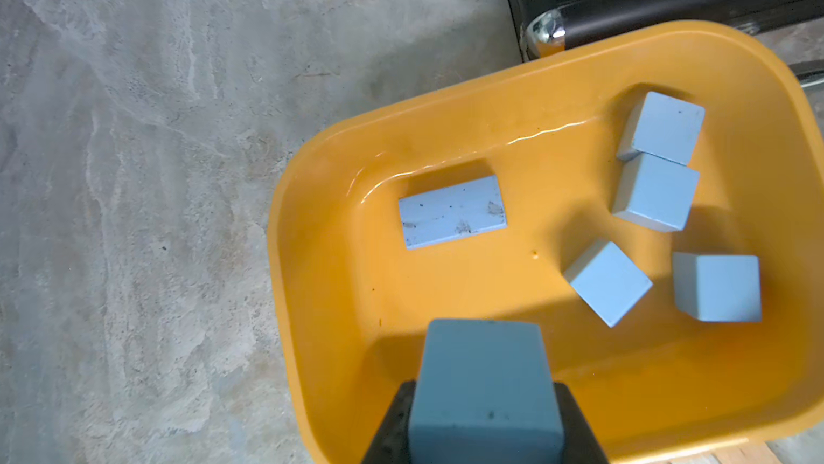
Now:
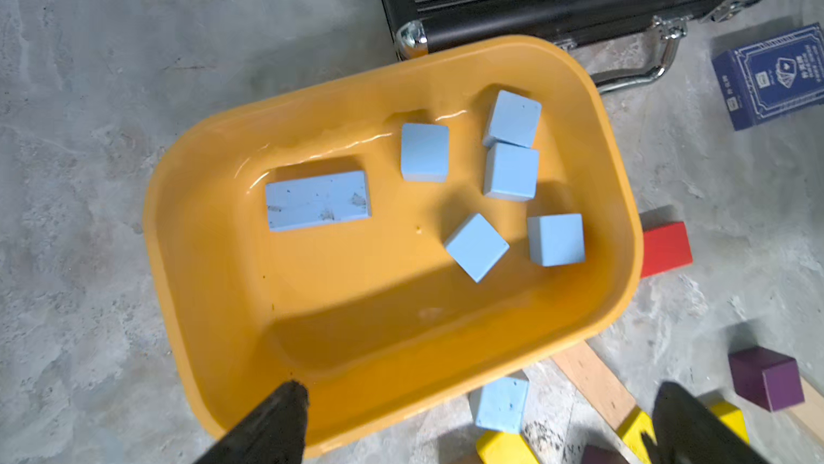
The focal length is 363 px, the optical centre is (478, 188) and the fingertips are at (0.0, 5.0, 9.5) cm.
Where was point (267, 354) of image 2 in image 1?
[372, 372]
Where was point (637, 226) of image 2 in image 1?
out of view
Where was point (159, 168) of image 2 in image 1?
[286, 173]
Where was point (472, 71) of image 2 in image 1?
[615, 69]
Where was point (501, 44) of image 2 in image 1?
[660, 33]
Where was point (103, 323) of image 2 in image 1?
[236, 316]
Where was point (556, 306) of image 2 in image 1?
[716, 376]
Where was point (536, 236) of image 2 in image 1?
[688, 280]
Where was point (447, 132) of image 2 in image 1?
[578, 142]
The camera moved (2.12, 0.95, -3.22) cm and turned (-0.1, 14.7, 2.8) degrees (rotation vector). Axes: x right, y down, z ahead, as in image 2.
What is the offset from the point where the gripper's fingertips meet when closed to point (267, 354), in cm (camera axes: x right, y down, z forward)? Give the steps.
Same point in image 1: (372, 372)
Lens distortion: small
Corrected for the turn = (372, 372) rotated by (0.1, -14.7, -2.8) degrees = (271, 400)
Shift in y = 400 - 354 = 46 px
Pixels from centre = 400 - 188 = 212 px
Depth = (focal length · move down - pixels from centre · move ahead) / shift = (363 · 0.95 - 212 · (-3.22)) / 46 = (344.85 - (-682.64)) / 46 = 1027.49 / 46 = 22.3 cm
Right of the camera ≈ -13.0 cm
Down from the camera ≈ 9.6 cm
From the fingertips = (right, down, depth) - fingertips = (-13.0, 9.6, 22.3) - (0.0, 5.0, 9.5) = (-13.0, 4.6, 12.8) cm
Between the fingers? no
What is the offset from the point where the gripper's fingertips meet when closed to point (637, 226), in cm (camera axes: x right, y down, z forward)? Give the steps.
Same point in image 1: out of view, so can't triangulate
Depth by eye ≈ 21.0 cm
Right of the camera = (x - centre x) · depth / focal length = (637 - 478) · 21.0 / 363 = 9.2 cm
Down from the camera = (y - centre y) · depth / focal length = (226 - 188) · 21.0 / 363 = 2.2 cm
From the fingertips = (right, down, depth) - fingertips = (9.2, 2.2, 21.0) - (0.0, 5.0, 9.5) = (9.2, -2.8, 11.5) cm
Between the fingers? no
